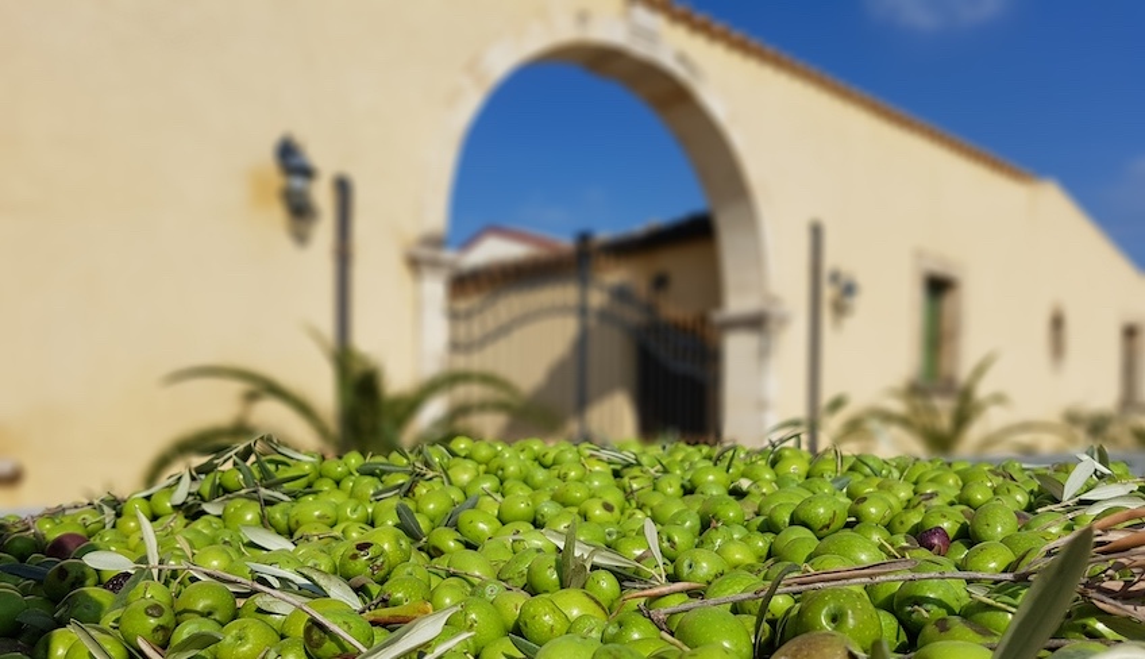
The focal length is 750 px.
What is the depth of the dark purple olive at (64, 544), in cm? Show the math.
Opposite edges: (45, 554), (87, 539)
Actual span ≈ 2.5 cm
Span in pixels = √((87 − 45)² + (554 − 539)²) = 45 px
Distance = focal length × actual span / span in pixels = 750 × 2.5 / 45 = 41.7 cm
